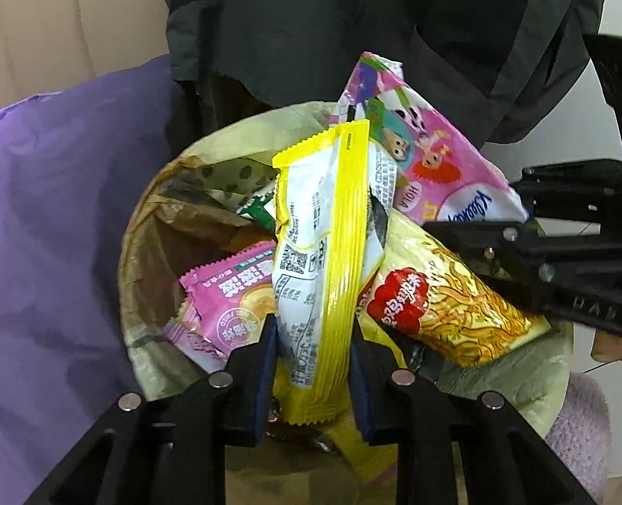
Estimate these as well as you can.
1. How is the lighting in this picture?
Fairly bright and even indoor light
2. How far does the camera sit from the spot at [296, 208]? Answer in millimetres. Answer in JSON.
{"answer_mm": 121}
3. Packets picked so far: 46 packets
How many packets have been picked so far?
So far, 46 packets have been picked.
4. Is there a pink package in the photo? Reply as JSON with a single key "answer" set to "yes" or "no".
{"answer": "yes"}
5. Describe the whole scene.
Black gripper jaws reach in over a round container lined with a thin plastic bag and filled with colourful snack packages. A yellow and white packet is held upright between the jaws at the front, and another black gripper comes in from the right. Purple fabric lies on the left and dark fabric hangs behind the container.
